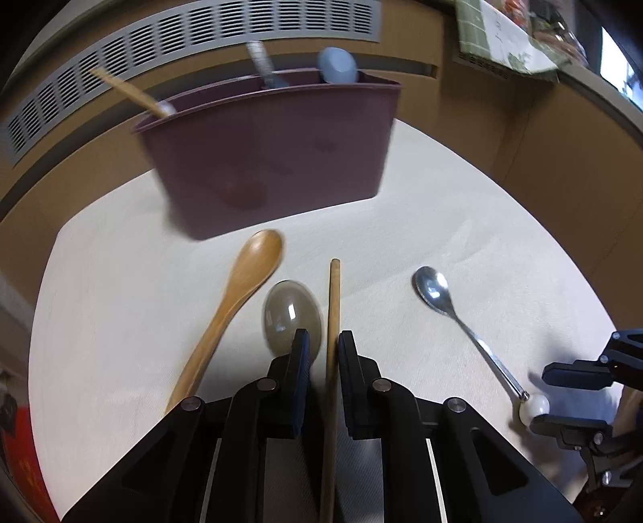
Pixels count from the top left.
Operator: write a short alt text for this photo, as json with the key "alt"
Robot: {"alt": "a black robot gripper over a round white table with utensils and a purple bin"}
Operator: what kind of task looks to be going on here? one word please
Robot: sorting
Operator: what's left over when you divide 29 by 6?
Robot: the remainder is 5.
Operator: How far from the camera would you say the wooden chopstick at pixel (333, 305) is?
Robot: About 14.5 cm.
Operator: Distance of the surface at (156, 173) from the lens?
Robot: About 12.4 cm.
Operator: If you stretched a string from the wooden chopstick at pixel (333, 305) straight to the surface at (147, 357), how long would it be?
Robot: About 12.5 cm.
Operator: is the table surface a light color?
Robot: yes, it's white
